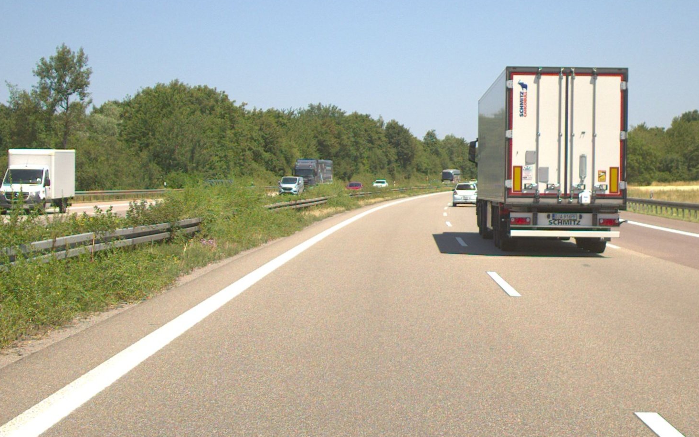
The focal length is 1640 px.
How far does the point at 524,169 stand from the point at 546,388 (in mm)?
21253

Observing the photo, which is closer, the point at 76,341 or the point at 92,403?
the point at 92,403

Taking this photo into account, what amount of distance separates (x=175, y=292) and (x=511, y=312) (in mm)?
5229

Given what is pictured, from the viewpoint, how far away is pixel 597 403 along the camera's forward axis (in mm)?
11326

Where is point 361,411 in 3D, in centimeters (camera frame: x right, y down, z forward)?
(8, 127, 1084)

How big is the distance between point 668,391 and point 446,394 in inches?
66.7

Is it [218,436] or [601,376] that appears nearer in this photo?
[218,436]

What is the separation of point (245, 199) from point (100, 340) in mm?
28908

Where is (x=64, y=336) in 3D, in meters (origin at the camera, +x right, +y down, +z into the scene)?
(-2.79, 1.15, 16.11)

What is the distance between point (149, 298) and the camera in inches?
830

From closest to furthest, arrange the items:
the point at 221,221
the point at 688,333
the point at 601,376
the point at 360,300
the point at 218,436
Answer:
1. the point at 218,436
2. the point at 601,376
3. the point at 688,333
4. the point at 360,300
5. the point at 221,221

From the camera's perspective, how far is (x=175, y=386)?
1226cm

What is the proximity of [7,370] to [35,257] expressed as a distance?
5.66 metres

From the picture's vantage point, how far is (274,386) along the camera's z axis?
481 inches

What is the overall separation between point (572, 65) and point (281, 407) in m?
23.4

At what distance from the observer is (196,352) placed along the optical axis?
14.4 meters

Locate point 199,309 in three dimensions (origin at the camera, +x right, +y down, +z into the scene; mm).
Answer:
(-1742, 1051, 19033)

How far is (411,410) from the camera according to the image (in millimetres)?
10936

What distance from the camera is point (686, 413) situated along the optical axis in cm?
1091

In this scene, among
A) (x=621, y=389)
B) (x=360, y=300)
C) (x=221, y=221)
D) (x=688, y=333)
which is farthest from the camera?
(x=221, y=221)

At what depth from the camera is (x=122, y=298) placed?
20.0 metres

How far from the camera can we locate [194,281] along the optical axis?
25.0 m

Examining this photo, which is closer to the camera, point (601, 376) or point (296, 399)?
point (296, 399)
